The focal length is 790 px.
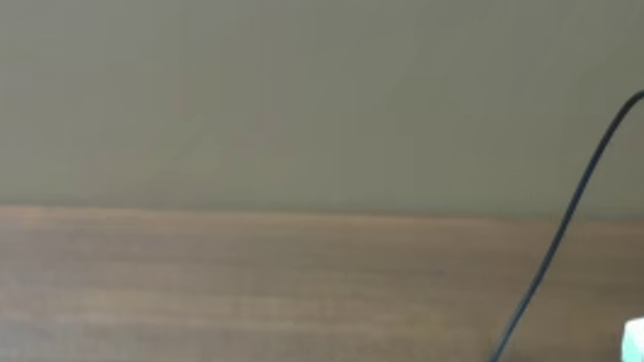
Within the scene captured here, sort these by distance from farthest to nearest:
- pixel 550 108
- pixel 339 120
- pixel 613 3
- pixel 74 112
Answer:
pixel 74 112, pixel 339 120, pixel 550 108, pixel 613 3

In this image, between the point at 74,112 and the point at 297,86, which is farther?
the point at 74,112

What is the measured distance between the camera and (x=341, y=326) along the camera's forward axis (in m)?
0.492

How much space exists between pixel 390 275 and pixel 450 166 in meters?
0.130

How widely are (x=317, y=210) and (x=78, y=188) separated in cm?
20.8

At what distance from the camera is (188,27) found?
2.104ft

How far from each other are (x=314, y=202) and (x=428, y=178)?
9.9 centimetres

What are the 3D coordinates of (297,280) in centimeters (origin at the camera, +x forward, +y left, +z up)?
(55.3, 1.5, -7.0)

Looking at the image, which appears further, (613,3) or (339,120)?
(339,120)

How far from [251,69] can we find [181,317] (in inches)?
8.56

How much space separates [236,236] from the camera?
0.631 meters

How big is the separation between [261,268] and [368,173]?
131mm

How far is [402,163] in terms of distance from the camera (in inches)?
25.37

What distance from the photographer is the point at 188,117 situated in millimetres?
669

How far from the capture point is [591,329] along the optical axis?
46.4 centimetres

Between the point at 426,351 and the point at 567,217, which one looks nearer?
the point at 426,351

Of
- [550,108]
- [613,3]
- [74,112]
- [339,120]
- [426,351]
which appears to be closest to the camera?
[426,351]

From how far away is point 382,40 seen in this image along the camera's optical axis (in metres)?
0.612

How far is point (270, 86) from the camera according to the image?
64.5 centimetres

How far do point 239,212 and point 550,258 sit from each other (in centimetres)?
26.2

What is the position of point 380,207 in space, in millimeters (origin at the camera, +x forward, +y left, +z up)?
(663, -51, -23)

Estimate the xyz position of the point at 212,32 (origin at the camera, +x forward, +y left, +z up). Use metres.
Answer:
(0.639, 0.081, 0.113)

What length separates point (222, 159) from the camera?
2.220ft
